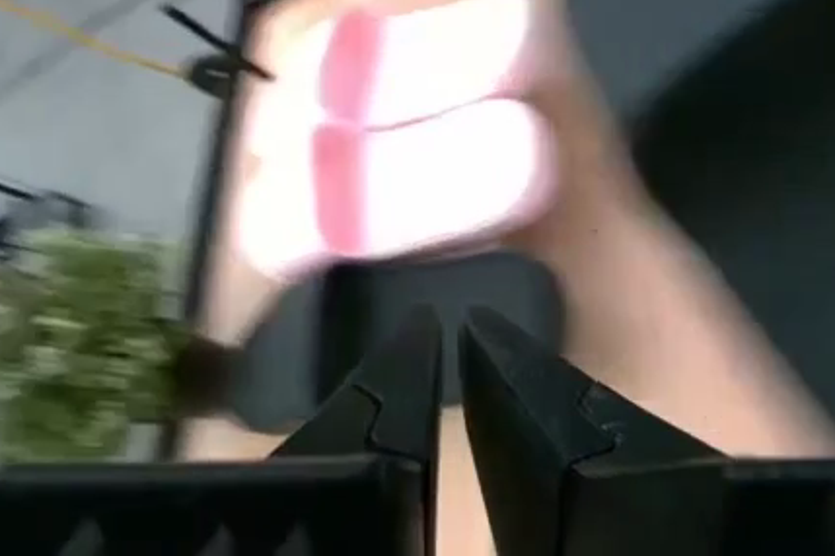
Q1. What is the separation between the fingertips and the pink slide at 421,187? Use millimetres. Answer in a sentence.
A1. It measures 276 millimetres.

